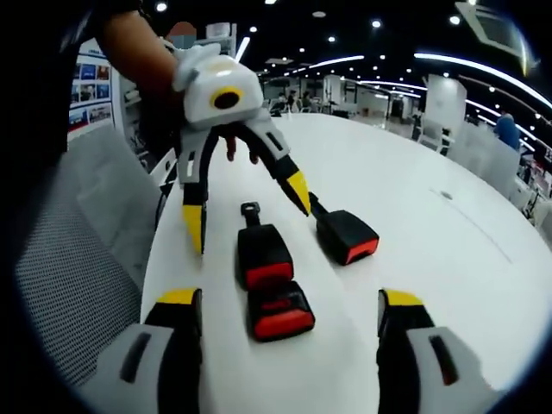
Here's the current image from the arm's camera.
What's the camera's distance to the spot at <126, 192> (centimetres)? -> about 21.3 cm
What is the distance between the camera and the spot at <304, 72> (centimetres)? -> about 504.8 cm
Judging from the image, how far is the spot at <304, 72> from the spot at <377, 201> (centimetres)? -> about 687.4 cm
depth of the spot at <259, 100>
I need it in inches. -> about 5.9 in
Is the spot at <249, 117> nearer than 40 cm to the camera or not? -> yep
